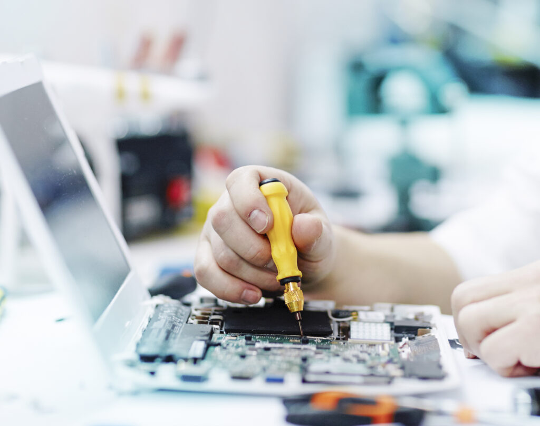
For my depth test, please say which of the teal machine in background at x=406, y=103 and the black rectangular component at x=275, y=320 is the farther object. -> The teal machine in background
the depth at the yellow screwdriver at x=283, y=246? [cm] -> 54.4cm
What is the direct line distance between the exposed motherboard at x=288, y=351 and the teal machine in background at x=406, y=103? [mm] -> 1087mm
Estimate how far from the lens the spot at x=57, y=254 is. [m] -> 0.456m
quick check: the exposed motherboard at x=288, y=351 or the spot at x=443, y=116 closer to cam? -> The exposed motherboard at x=288, y=351
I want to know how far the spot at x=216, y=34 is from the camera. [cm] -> 181.5cm
